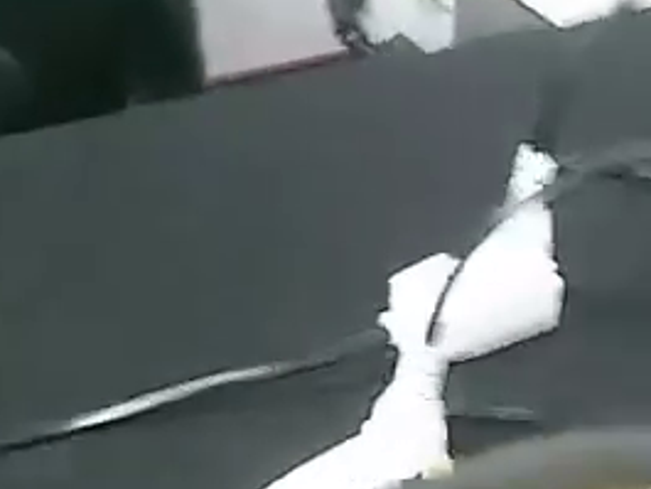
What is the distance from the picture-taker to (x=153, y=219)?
1.398ft

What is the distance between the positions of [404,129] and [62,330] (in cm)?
16.4

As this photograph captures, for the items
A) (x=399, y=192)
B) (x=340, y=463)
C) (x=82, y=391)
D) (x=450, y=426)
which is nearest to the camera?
(x=340, y=463)

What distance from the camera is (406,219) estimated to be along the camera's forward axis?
412 millimetres

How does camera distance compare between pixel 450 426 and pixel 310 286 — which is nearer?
pixel 450 426

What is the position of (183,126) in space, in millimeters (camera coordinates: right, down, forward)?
(-58, -48, 478)

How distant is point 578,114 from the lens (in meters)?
0.463

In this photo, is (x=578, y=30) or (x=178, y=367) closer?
(x=178, y=367)

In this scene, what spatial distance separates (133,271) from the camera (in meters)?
0.401

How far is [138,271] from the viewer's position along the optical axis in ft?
1.316

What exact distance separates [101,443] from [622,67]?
0.286 metres

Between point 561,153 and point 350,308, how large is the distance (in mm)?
122

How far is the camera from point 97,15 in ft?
4.438

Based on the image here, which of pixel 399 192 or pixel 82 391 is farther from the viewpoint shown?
pixel 399 192

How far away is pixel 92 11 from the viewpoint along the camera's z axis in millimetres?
1348

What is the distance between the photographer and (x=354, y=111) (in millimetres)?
479

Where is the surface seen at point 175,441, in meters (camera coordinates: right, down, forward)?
(-0.044, 0.058, 0.334)

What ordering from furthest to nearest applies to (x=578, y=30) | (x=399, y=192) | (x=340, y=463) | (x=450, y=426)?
1. (x=578, y=30)
2. (x=399, y=192)
3. (x=450, y=426)
4. (x=340, y=463)

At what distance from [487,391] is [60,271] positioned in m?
0.160

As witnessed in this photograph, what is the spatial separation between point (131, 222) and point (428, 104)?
0.447ft

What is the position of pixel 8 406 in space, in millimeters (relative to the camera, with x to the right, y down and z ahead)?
(-95, 50, 353)

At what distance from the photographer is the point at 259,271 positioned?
395 millimetres

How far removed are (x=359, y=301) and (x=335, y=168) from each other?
0.083m
